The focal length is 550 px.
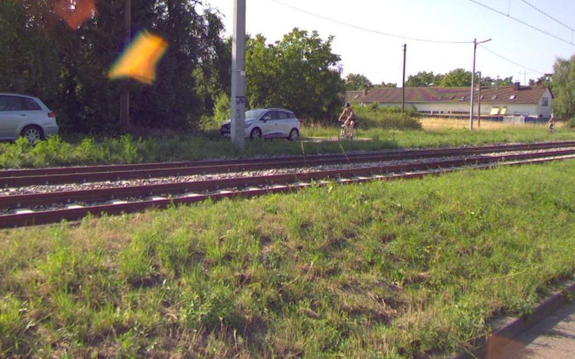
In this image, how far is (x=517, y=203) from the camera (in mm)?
8031

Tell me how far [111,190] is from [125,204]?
0.48 m

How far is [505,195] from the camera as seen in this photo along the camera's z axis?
8109mm

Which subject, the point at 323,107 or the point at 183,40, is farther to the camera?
the point at 323,107

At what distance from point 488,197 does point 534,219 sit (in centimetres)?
61

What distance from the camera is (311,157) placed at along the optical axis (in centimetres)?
1561

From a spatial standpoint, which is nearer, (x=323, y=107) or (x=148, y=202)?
(x=148, y=202)

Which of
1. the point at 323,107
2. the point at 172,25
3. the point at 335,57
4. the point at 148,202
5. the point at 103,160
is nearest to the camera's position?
the point at 148,202

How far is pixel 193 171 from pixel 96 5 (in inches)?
476

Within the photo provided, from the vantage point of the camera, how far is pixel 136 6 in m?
20.8

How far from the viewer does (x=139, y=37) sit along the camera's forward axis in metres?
20.8

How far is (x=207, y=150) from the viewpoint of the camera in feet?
46.3

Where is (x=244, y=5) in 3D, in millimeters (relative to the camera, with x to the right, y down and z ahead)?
(-1174, -4631, 14884)

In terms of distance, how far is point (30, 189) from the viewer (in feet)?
23.7

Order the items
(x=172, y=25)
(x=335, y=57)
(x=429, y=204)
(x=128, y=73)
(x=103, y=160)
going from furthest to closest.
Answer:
1. (x=335, y=57)
2. (x=172, y=25)
3. (x=128, y=73)
4. (x=103, y=160)
5. (x=429, y=204)

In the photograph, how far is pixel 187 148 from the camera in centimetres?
1381

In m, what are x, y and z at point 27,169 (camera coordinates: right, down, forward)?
(-4.65, -0.14, 9.36)

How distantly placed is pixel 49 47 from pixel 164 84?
15.7 ft

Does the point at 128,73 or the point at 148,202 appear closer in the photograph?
the point at 148,202

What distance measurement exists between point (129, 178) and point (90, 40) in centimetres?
1156

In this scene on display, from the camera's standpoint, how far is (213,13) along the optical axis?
2406 cm

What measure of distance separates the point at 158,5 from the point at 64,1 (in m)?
3.82

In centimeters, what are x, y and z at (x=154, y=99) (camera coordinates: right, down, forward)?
(-541, -309, 2179)
